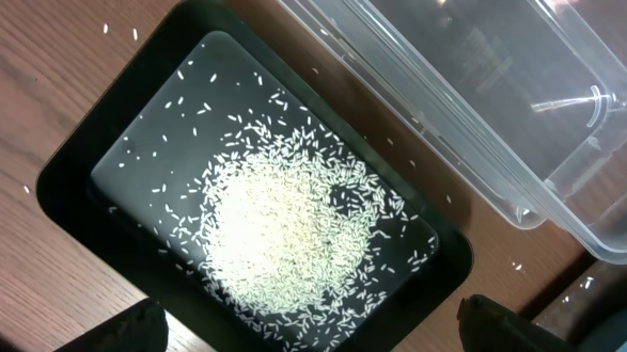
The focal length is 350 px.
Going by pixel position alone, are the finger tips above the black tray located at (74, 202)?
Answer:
no
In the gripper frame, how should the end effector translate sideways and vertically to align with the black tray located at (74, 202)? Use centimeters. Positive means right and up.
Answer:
[-17.8, -4.9]
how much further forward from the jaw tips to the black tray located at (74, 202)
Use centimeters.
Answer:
15.9
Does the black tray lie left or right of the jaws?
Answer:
left
